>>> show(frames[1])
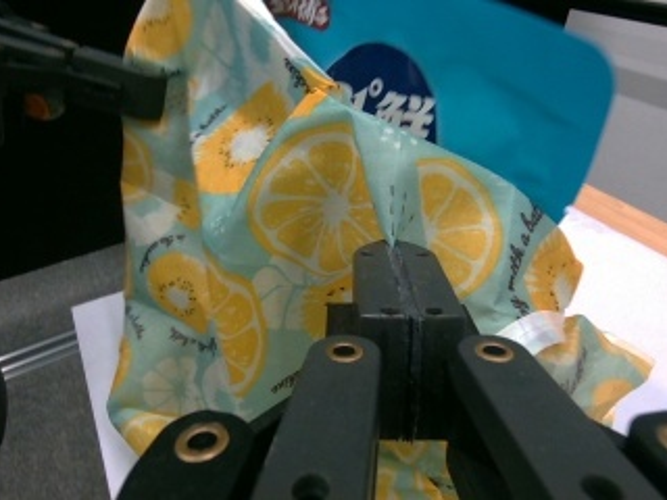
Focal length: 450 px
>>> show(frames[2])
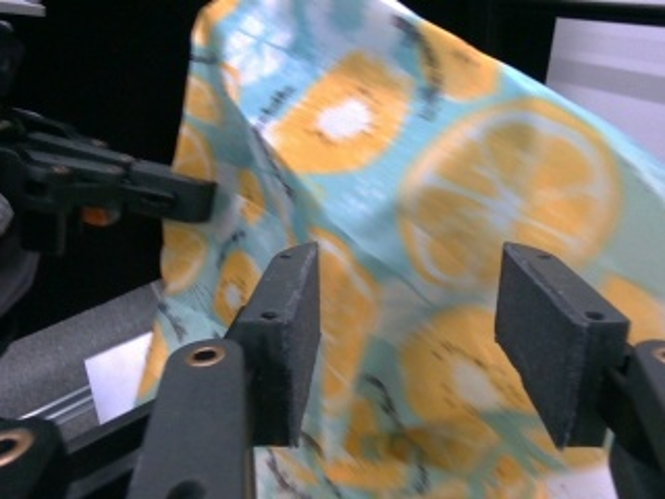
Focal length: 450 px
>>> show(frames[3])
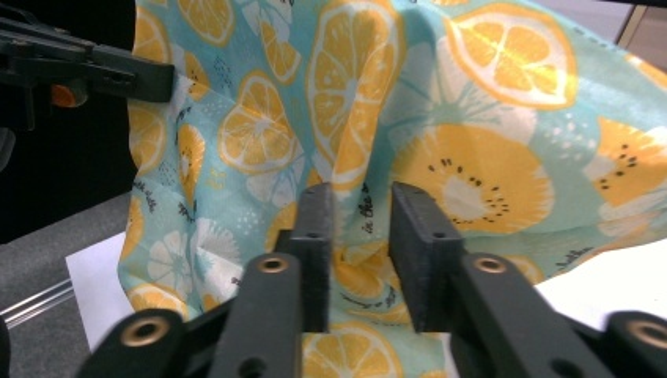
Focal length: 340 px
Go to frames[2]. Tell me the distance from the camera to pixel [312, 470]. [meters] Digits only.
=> 0.181
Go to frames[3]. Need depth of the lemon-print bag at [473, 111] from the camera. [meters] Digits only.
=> 0.108
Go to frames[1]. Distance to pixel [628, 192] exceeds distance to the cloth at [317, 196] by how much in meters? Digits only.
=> 1.272
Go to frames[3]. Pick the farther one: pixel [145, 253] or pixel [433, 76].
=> pixel [145, 253]
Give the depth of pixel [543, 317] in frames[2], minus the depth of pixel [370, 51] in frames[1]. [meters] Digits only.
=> -0.095
